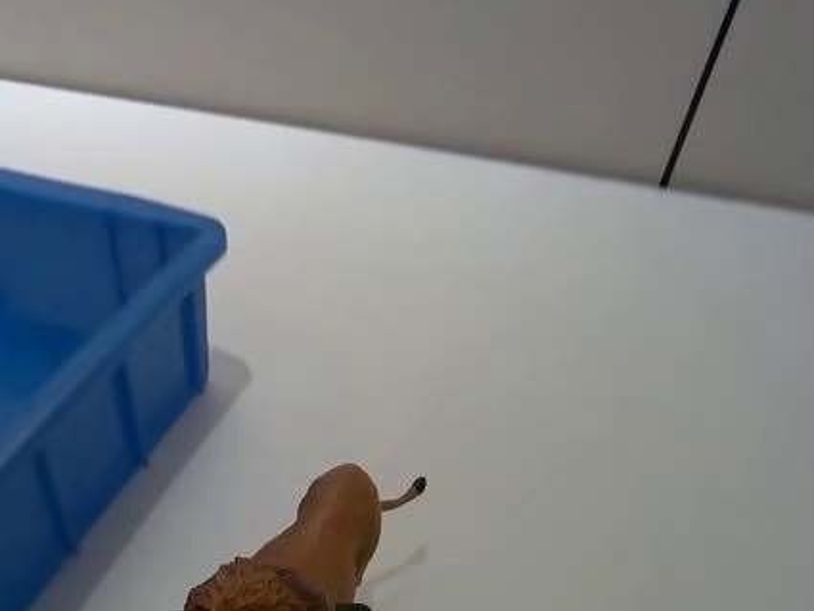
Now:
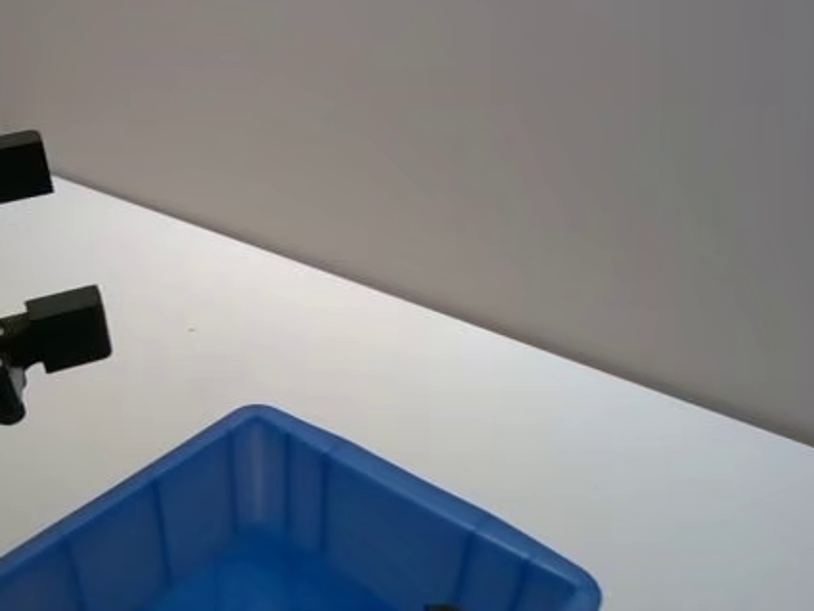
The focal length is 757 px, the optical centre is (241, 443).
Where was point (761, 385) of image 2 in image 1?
[402, 103]
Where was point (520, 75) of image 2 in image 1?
out of view
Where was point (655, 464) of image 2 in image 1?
[320, 184]
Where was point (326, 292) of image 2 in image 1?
[2, 99]
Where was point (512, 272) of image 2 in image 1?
[173, 40]
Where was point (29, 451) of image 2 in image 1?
out of view
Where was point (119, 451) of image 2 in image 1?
out of view
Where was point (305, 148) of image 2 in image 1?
out of view
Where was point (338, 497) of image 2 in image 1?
out of view
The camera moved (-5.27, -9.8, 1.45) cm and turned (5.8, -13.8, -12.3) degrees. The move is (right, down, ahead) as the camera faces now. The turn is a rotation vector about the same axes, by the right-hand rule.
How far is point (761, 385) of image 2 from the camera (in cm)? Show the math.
In image 1: (402, 103)
Lens distortion: small
Corrected for the turn = (402, 103) rotated by (-5.8, 13.8, 12.3) degrees = (663, 228)
Parallax in y = 228 - 385 = -157 px
Pixels from centre = 228 - 443 = -215 px
Depth = (focal length · move down - pixels from centre · move ahead) / parallax = (757 · (-9.8) - (-215) · 1.45) / (-157) = (-7418.6 - (-311.75)) / (-157) = -7106.85 / (-157) = 45.3 cm
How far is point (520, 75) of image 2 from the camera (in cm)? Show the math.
In image 1: out of view, so can't triangulate
Depth by eye ≈ 45.5 cm
